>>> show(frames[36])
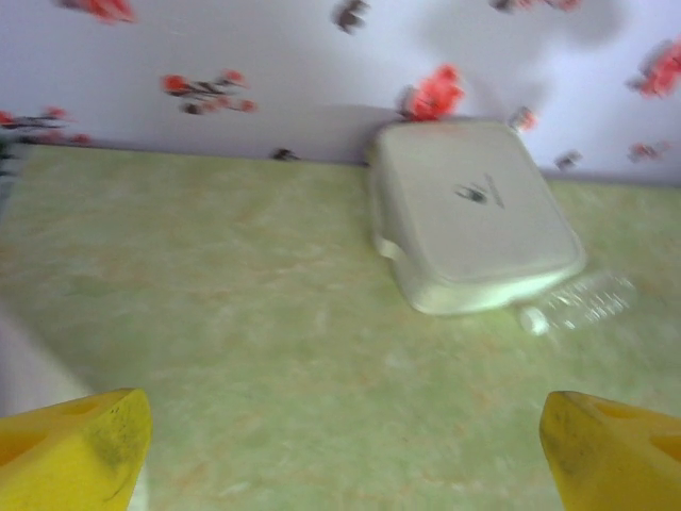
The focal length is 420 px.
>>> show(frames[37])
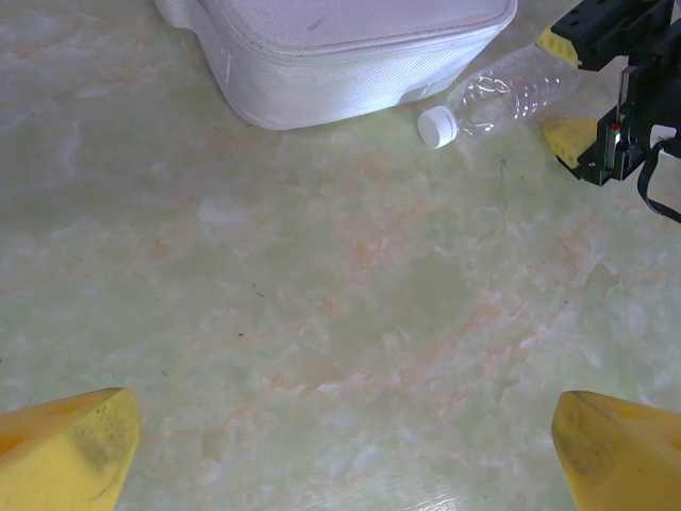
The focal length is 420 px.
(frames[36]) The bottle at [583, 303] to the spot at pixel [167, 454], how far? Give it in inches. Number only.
22.3

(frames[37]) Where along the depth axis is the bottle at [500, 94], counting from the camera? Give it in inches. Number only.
14.6

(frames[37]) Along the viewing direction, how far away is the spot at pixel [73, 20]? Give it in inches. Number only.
11.8

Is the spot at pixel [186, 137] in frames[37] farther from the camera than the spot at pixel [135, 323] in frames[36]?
No.

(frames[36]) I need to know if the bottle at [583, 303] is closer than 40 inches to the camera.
Yes.

